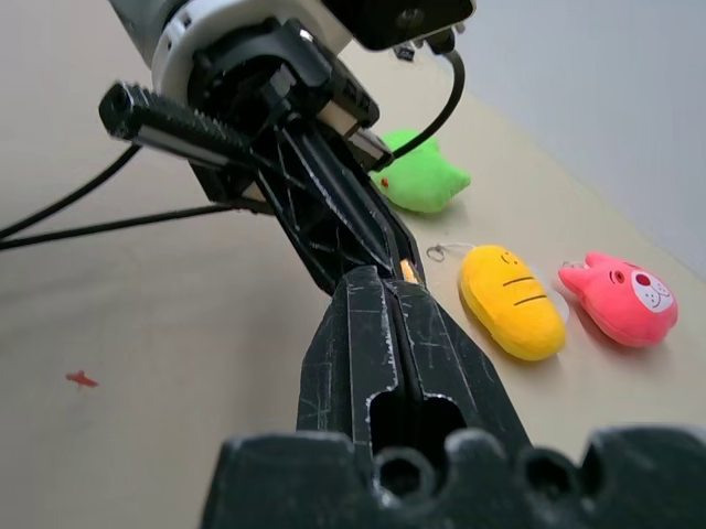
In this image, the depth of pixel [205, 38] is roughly 130 mm.
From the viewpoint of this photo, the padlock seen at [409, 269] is 113 mm away.
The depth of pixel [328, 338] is 72 mm.
